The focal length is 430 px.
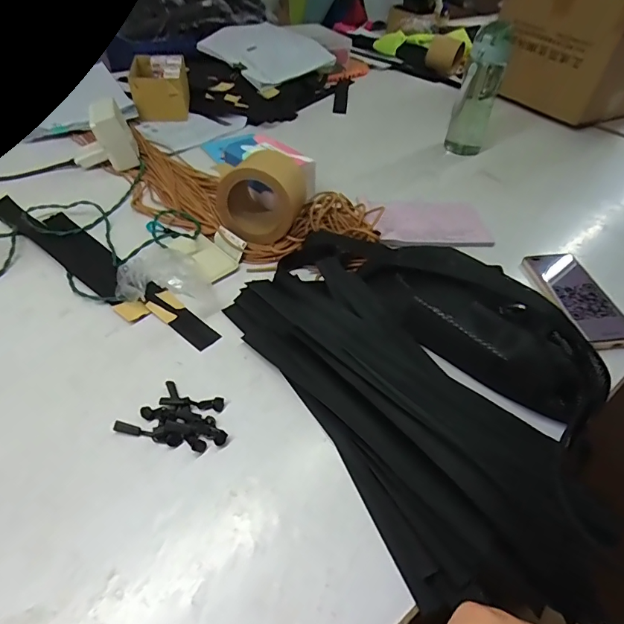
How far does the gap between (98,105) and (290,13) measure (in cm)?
177.6

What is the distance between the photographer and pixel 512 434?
1.376ft

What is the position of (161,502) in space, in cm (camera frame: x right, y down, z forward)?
(-12.5, 15.9, 35.9)

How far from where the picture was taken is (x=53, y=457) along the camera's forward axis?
0.39 metres

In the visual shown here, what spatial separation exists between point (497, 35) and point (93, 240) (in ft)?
2.31

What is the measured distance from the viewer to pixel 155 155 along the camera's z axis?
0.73m

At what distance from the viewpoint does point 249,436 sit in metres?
0.41

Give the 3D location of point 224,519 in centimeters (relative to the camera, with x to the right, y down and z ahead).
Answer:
(-7.2, 17.0, 35.4)

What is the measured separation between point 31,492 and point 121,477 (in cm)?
7.3

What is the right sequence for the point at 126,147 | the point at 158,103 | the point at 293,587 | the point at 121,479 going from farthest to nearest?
the point at 158,103, the point at 126,147, the point at 121,479, the point at 293,587

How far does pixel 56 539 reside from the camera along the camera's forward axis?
0.34 metres

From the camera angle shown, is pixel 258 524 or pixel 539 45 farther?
pixel 539 45

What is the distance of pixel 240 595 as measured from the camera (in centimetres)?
31.9

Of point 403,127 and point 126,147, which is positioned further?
point 403,127

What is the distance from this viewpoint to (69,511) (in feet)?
1.15

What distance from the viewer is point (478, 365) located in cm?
44.7

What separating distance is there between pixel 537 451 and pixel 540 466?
0.02 meters

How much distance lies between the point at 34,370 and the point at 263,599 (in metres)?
0.32

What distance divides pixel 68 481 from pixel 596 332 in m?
0.58

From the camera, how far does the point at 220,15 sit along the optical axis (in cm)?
173.6

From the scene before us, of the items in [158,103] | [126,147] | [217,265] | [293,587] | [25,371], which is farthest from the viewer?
[158,103]

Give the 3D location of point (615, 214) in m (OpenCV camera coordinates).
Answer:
(0.573, -0.185, 0.813)

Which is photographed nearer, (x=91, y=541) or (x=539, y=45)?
(x=91, y=541)
